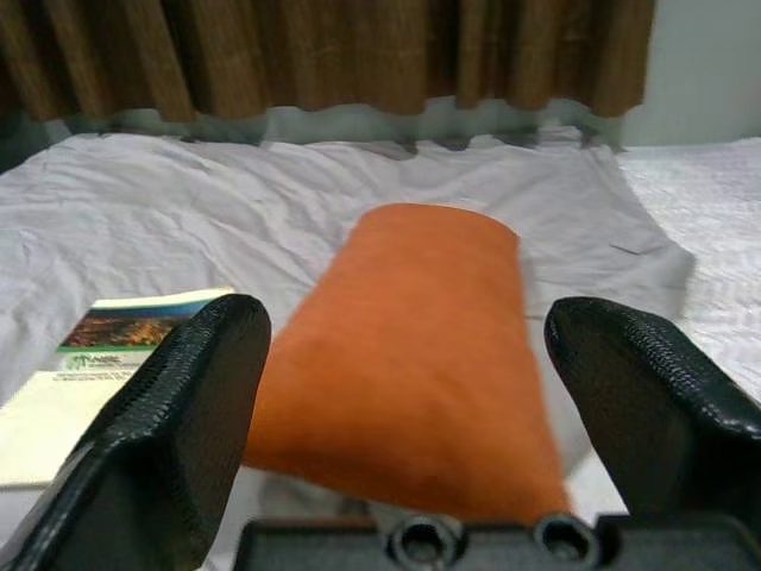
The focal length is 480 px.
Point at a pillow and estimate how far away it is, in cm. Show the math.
Pixel: (410, 345)
Opposite edges: (279, 330), (541, 379)
Size in pixels = sqrt((541 - 279)**2 + (379 - 330)**2) = 267 px
Real size ~ 19.7 cm
Depth = focal length * real size / size in pixels = 480 * 19.7 / 267 = 35.4 cm
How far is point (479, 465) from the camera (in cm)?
27.3
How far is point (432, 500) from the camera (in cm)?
28.0
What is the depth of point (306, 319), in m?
0.369
